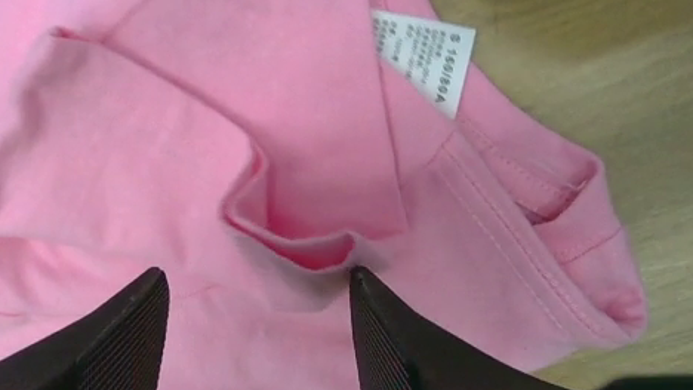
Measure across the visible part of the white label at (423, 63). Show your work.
True size ~ 3.0 cm
Edges: (379, 53), (465, 74)
Size in pixels = sqrt((465 - 379)**2 + (74 - 53)**2) = 89 px
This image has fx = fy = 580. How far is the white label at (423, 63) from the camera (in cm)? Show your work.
Depth = focal length * true size / size in pixels = 580 * 3.0 / 89 = 19.6 cm
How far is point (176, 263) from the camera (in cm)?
23.0
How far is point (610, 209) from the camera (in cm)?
17.8
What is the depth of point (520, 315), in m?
0.201
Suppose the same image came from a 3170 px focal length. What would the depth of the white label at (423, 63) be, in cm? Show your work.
Depth = focal length * true size / size in pixels = 3170 * 3.0 / 89 = 106.9 cm
